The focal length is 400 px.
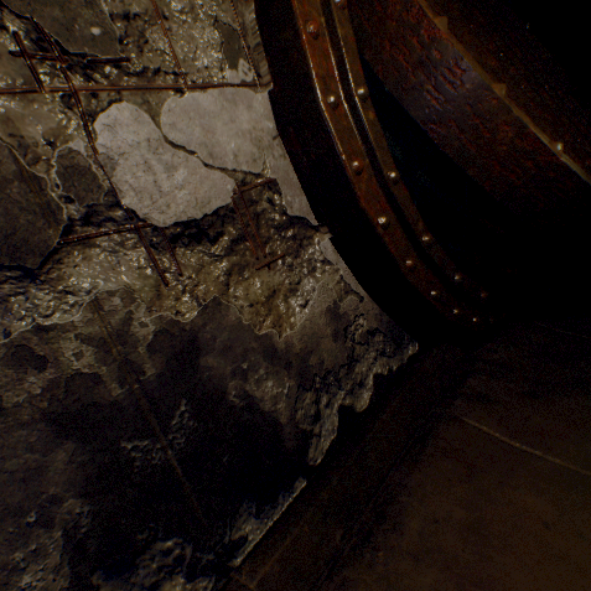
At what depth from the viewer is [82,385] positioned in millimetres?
1040

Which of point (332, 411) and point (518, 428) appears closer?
point (332, 411)

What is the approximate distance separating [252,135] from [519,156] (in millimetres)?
1036

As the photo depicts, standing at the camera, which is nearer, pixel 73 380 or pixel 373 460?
pixel 73 380

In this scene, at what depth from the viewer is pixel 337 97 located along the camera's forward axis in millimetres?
1513

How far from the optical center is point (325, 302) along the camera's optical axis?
175 centimetres

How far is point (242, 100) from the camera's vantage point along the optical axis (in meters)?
1.54

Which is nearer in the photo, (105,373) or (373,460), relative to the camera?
(105,373)

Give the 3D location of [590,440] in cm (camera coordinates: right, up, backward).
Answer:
(143, -70, -184)

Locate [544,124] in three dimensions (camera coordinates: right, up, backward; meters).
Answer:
(1.24, 0.85, -1.94)

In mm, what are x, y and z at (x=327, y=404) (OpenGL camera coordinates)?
(141, -468, -1684)

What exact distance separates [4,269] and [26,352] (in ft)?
0.66

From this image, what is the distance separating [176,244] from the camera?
50.3 inches

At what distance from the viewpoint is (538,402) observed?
2.09m

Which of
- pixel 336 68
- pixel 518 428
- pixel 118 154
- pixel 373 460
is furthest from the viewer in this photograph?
pixel 518 428

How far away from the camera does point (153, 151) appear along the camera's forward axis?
1256 mm

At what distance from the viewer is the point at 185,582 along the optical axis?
116 centimetres

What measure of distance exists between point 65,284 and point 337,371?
1.12m

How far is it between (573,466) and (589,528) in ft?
1.03

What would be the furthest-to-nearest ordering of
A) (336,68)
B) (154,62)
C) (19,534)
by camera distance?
1. (336,68)
2. (154,62)
3. (19,534)

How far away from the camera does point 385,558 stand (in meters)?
1.40

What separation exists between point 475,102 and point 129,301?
4.53 feet

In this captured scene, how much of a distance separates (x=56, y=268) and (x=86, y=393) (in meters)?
0.33
